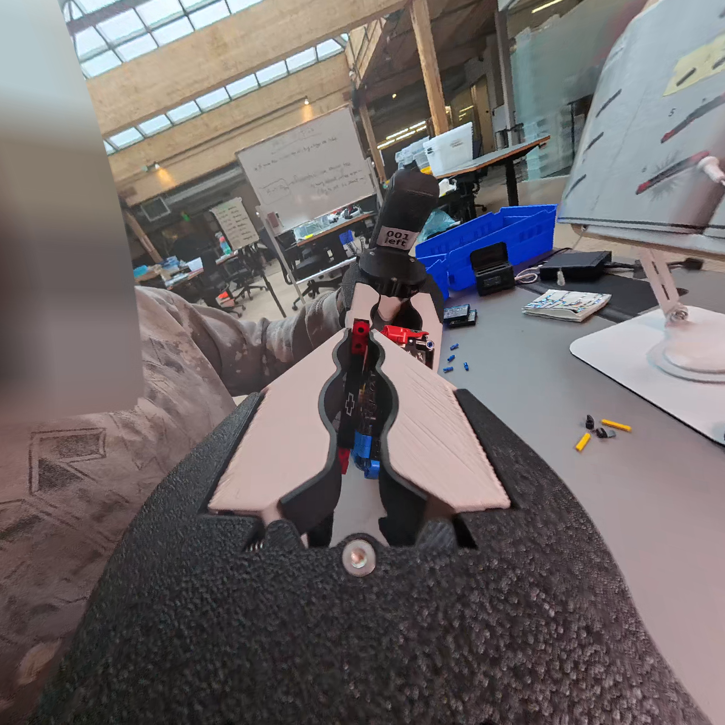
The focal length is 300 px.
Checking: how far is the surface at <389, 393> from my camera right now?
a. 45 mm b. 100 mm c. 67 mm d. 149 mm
b
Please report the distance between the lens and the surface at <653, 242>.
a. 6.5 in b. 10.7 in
b
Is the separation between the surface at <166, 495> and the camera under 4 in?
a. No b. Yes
b
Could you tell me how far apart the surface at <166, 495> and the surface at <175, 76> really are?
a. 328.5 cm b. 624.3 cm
b
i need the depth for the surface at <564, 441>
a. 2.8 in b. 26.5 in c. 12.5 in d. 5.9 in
c
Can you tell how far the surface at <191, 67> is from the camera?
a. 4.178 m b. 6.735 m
a
